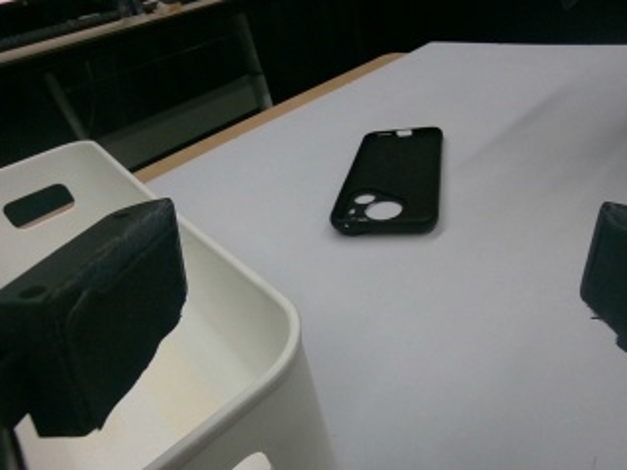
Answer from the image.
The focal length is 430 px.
Query: How far back is the spot at x=349, y=24 relative to the spot at x=530, y=77, as seen by the camera in cm? Just the number.
Result: 207
Query: the spot at x=416, y=443 vs the phone case at x=390, y=181, which is further away
Result: phone case at x=390, y=181
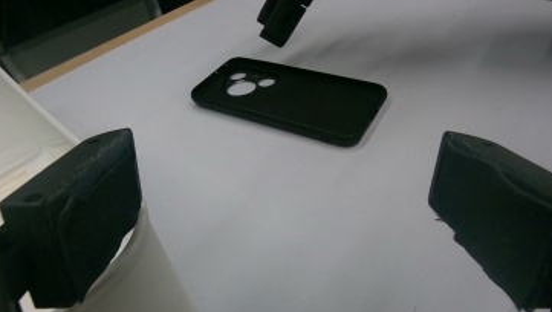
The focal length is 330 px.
Query: How far back is the case at x=291, y=97 relative to the spot at x=321, y=305, as seen by the camera in cm? Just the number.
Result: 14
